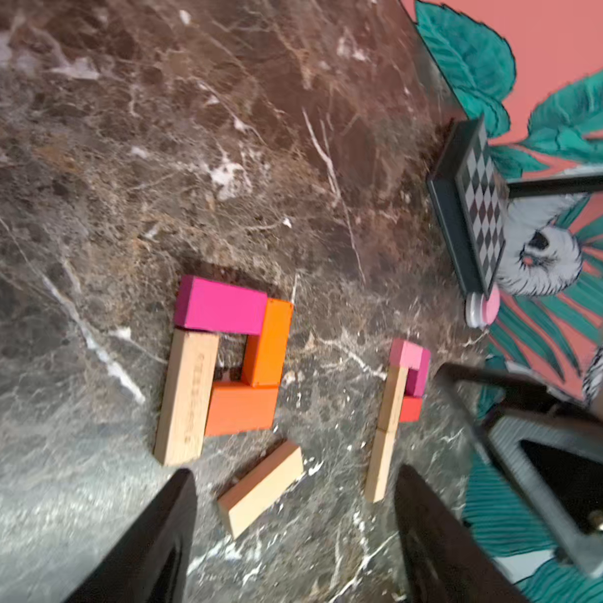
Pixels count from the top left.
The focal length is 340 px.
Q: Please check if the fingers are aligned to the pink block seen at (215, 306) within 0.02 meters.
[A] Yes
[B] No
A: B
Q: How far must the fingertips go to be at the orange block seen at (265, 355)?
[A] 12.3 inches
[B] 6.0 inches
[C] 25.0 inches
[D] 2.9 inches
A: B
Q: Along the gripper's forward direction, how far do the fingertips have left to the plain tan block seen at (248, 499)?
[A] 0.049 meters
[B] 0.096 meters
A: B
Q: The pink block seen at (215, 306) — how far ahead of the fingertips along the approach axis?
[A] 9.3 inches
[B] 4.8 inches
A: B
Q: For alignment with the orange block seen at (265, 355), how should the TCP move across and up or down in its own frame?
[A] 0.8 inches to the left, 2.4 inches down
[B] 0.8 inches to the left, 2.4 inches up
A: A
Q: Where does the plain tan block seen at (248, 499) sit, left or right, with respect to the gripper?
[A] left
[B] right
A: A
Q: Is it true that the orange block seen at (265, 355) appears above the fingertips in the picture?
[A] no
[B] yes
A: B
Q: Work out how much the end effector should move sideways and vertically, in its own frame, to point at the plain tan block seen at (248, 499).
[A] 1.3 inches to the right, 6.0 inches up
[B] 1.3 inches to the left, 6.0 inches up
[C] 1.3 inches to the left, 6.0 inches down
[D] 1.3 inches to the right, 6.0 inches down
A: C
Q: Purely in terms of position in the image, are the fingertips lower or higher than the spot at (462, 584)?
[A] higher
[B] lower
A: A
